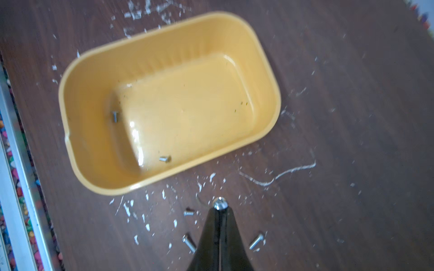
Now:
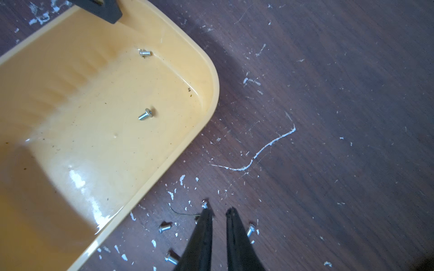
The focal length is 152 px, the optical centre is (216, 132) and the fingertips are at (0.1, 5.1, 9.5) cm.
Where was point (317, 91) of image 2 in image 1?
[340, 139]
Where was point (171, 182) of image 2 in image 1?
[202, 176]
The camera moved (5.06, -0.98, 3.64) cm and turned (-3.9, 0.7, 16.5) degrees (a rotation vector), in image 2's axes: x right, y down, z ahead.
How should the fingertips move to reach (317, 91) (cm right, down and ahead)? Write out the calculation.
Same point in image 1: (340, 139)
Lens distortion: small
Without the rotation = (340, 139) rotated by (3.9, -0.7, -16.5) degrees = (333, 94)
Disparity in x = 333 - 317 = 16 px
Pixels from centre = 333 - 216 = 117 px
Depth = (focal length * move right - pixels from centre * move ahead) / disparity = (152 * 5.06 - 117 * 3.64) / 16 = (769.12 - 425.88) / 16 = 343.24 / 16 = 21.5 cm
Right of the camera: about 14.3 cm
Down from the camera: about -5.4 cm
Offset = (right, down, depth) - fingertips = (14.3, -5.4, 21.5) - (0.1, 5.1, 9.5) = (14.2, -10.5, 12.0) cm
Would the fingertips close on that exact spot? no
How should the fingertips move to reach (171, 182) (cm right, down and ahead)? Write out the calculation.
Same point in image 1: (202, 176)
Lens distortion: small
Without the rotation = (202, 176) rotated by (3.9, -0.7, -16.5) degrees = (212, 168)
Disparity in x = 212 - 171 = 41 px
Pixels from centre = 212 - 216 = -4 px
Depth = (focal length * move right - pixels from centre * move ahead) / disparity = (152 * 5.06 - (-4) * 3.64) / 41 = (769.12 - (-14.56)) / 41 = 783.68 / 41 = 19.1 cm
Right of the camera: about -5.7 cm
Down from the camera: about 5.8 cm
Offset = (right, down, depth) - fingertips = (-5.7, 5.8, 19.1) - (0.1, 5.1, 9.5) = (-5.8, 0.7, 9.6) cm
Would the fingertips close on that exact spot? no
